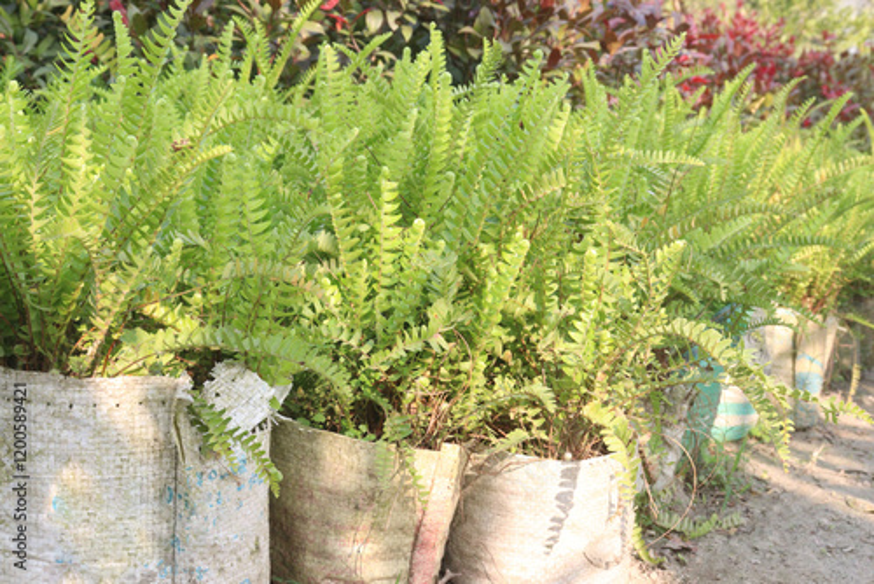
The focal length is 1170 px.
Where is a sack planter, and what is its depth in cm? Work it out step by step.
Pixel: (799, 359)
Opposite edges: (794, 312), (806, 427)
Apparent size = √((806 - 794)² + (427 - 312)²) = 116 px
Actual size ≈ 29.0 cm
Distance from the camera = focal length · actual size / apparent size = 1170 · 29.0 / 116 = 292.5 cm
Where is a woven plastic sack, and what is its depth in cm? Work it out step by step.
Pixel: (811, 368)
Opposite edges: (801, 429), (829, 317)
Apparent size = √((829 - 801)² + (429 - 317)²) = 115 px
Actual size ≈ 29.0 cm
Distance from the camera = focal length · actual size / apparent size = 1170 · 29.0 / 115 = 295.0 cm
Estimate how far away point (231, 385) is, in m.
1.697
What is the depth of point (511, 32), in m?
2.835
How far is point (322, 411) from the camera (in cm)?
183.7
